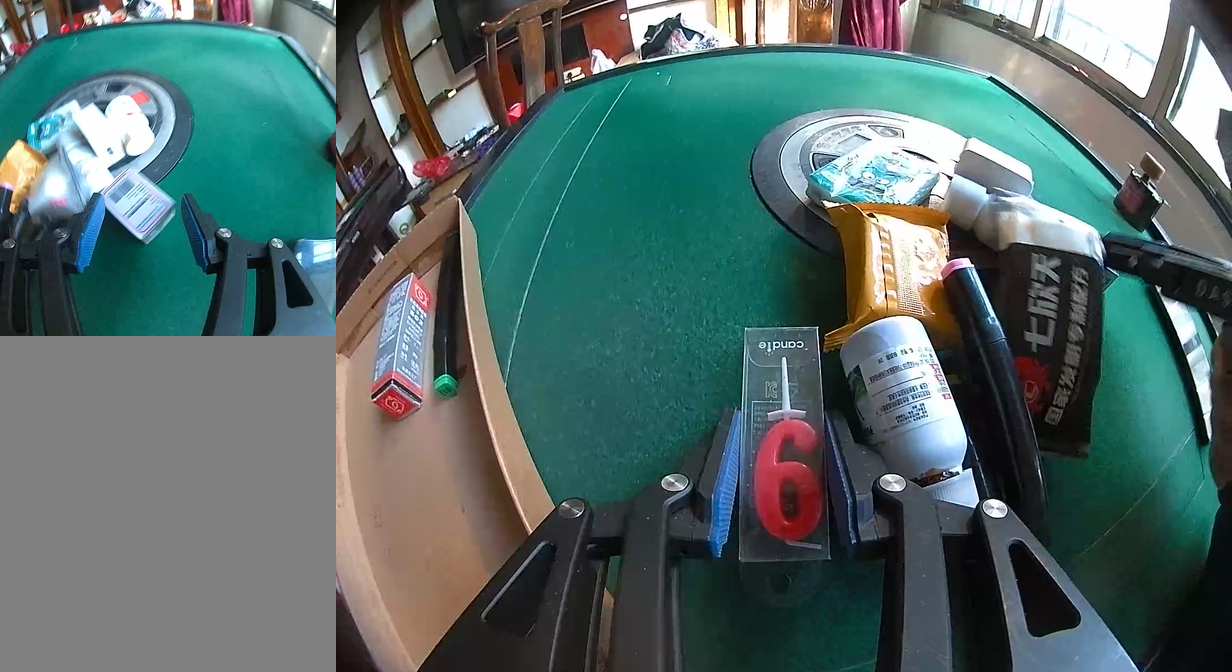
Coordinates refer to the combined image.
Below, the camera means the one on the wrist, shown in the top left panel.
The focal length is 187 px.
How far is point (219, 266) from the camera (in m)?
0.062
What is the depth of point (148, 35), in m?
0.405
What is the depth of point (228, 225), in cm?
13.8
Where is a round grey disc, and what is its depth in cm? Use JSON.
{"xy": [175, 113], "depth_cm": 22.4}
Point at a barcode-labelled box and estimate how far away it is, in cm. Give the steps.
Position in the image: (141, 206)
Edges: (120, 222), (156, 185)
Apparent size = √((156 − 120)² + (222 − 185)²) = 52 px
Real size ≈ 3.6 cm
Distance = focal length × real size / apparent size = 187 × 3.6 / 52 = 12.9 cm
